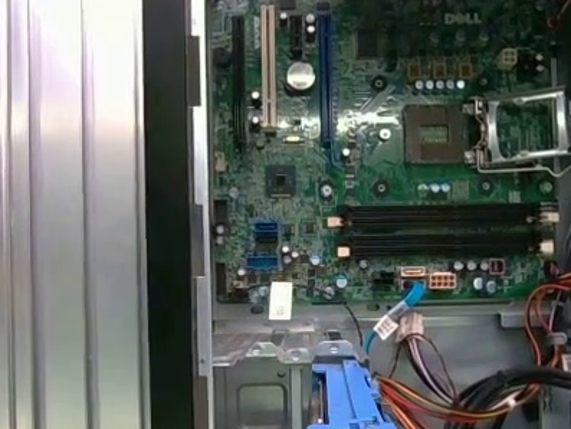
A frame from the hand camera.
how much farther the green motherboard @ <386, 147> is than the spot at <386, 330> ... 6 cm
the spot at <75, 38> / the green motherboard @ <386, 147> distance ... 25 cm
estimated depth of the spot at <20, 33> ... 45 cm
